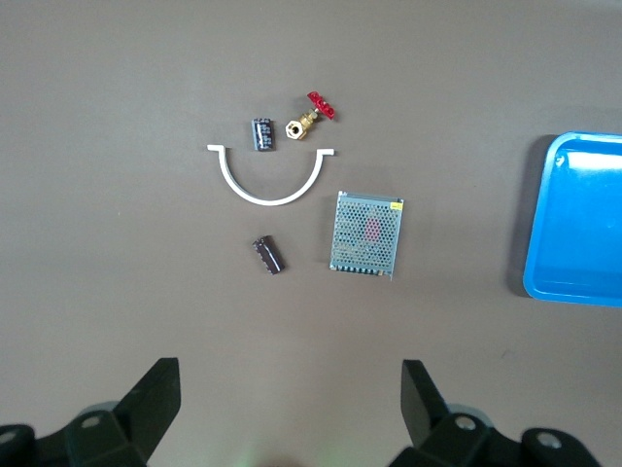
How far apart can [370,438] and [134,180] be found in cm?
61.9

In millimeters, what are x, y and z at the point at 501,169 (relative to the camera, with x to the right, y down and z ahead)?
(300, -108, 598)

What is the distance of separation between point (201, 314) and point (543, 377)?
61.1cm

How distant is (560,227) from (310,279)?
417 millimetres

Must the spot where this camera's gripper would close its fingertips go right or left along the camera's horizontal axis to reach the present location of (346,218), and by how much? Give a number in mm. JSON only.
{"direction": "right", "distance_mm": 60}

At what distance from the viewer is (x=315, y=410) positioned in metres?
0.685

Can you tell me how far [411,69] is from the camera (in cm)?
57.8

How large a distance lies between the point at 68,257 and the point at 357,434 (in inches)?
23.86

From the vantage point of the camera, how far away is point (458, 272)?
0.630m

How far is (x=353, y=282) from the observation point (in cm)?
64.1

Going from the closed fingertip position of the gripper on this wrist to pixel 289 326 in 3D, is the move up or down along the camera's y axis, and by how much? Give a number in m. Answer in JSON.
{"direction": "down", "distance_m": 0.093}

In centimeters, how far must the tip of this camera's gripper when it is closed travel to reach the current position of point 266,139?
47.3

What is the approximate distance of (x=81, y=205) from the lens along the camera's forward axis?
637 mm

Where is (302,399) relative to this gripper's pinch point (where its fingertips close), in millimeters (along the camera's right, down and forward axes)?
(-10, 231, 518)

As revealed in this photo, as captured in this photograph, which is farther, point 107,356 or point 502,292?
point 107,356

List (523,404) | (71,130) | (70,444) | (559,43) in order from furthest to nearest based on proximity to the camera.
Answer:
(523,404) > (71,130) > (559,43) > (70,444)

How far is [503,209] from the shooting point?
60.9 centimetres

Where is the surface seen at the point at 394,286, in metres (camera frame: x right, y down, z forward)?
(0.136, 0.083, 0.639)

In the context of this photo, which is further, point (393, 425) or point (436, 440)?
point (393, 425)

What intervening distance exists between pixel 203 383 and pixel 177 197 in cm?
33.9

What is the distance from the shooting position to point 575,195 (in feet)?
1.956

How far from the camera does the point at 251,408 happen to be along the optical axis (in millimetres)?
689

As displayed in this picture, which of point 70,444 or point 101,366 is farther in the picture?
point 101,366

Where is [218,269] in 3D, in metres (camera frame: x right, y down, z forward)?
(-0.165, 0.054, 0.646)

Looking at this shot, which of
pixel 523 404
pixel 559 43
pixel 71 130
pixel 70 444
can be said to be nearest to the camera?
pixel 70 444

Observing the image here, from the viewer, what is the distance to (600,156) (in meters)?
0.584

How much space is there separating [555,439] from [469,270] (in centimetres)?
57.0
